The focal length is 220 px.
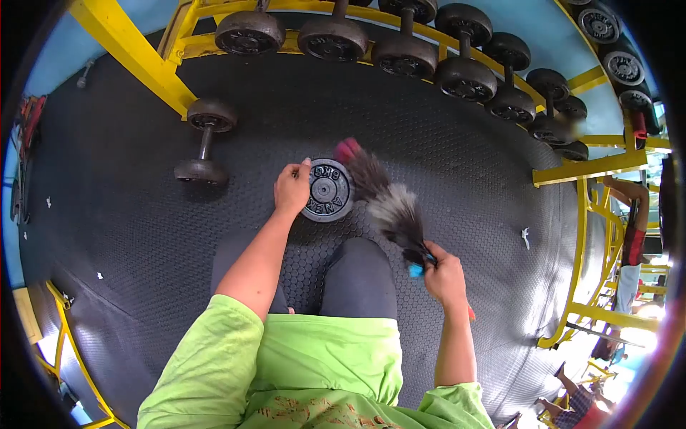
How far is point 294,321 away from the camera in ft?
1.12

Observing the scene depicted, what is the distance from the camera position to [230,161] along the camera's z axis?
0.62 meters

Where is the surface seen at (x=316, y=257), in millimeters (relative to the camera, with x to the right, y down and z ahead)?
(-74, 144, 633)

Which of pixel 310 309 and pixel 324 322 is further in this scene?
pixel 310 309

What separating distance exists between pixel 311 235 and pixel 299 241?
0.136 feet

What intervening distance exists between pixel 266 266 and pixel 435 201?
23.41 inches

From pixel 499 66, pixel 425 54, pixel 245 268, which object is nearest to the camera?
pixel 245 268

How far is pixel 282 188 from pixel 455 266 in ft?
1.14

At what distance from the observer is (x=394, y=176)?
2.245ft

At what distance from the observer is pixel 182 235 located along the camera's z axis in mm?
574

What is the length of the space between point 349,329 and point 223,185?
1.728ft

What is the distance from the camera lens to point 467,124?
744mm

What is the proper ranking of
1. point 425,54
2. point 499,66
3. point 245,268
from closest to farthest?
point 245,268
point 425,54
point 499,66

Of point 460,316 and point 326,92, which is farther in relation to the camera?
point 326,92

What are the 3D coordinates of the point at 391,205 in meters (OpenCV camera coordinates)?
(0.092, -0.005, 0.398)

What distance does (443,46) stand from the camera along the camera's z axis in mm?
474

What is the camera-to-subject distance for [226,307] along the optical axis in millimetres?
238

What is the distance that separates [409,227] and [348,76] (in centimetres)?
54.8

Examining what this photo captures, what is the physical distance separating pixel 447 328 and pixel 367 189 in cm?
30.3

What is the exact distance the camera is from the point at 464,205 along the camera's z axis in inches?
28.43

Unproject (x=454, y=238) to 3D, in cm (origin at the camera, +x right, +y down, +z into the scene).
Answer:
(40.1, 10.5, 70.7)

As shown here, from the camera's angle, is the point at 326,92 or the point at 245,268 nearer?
the point at 245,268

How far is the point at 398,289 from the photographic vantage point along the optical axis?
67.0cm
